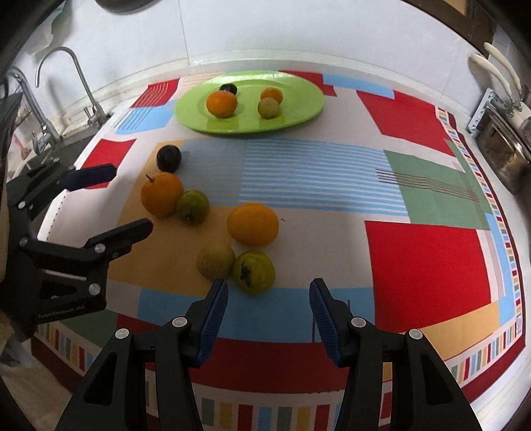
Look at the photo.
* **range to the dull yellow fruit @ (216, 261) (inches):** 5
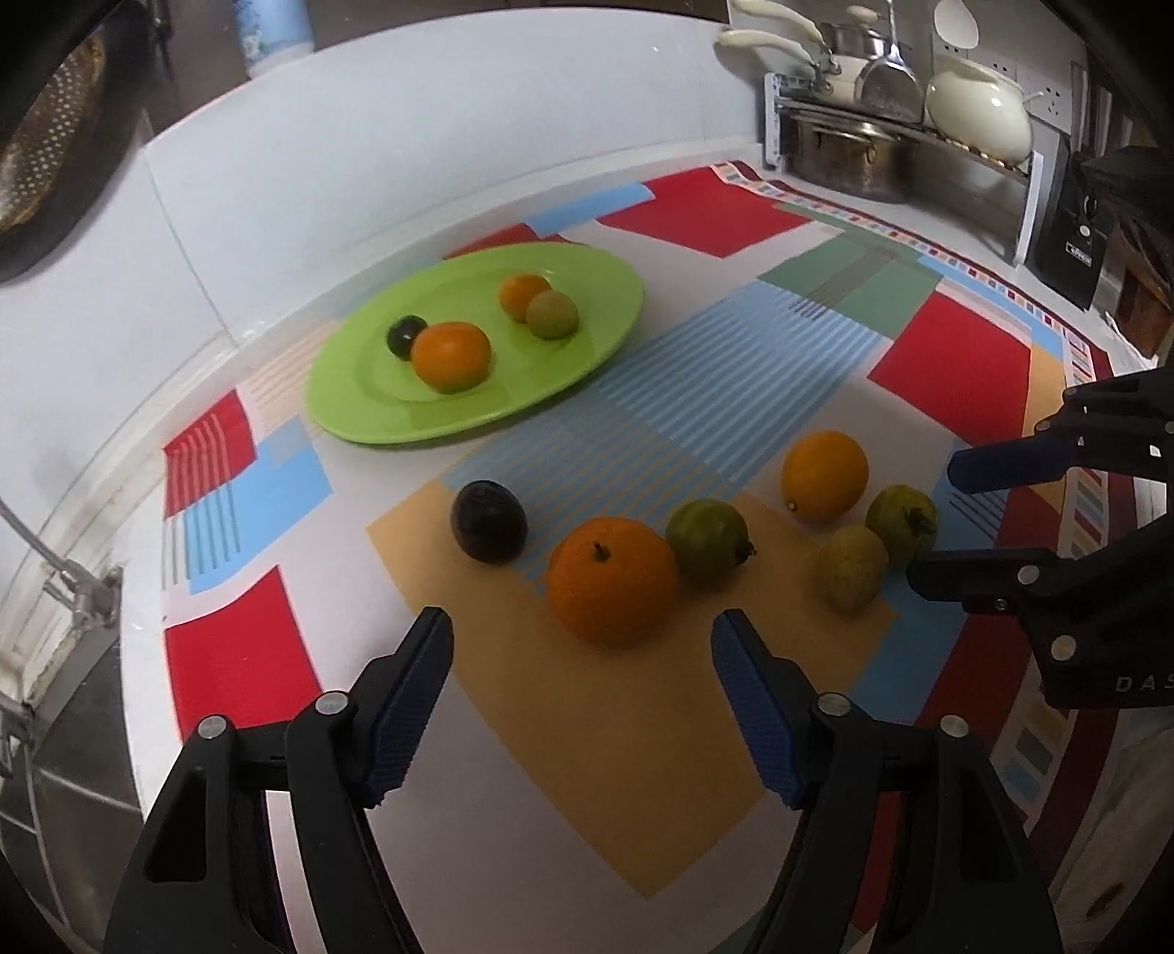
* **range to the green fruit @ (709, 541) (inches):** 5
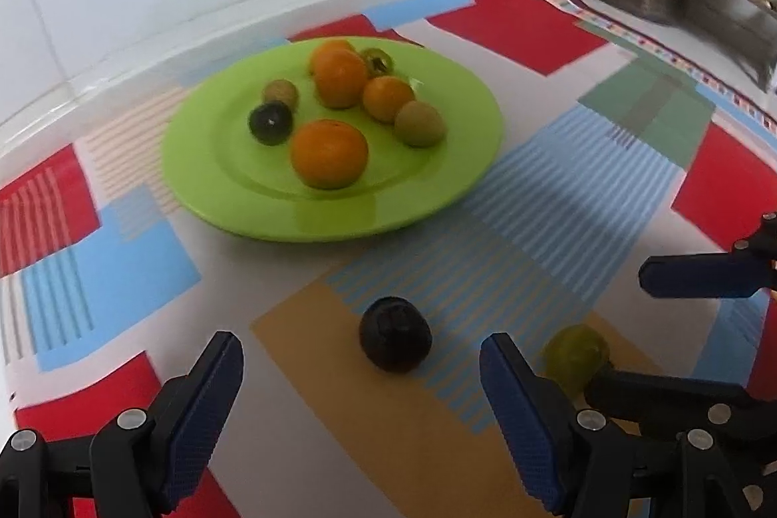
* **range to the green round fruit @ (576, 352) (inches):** 5
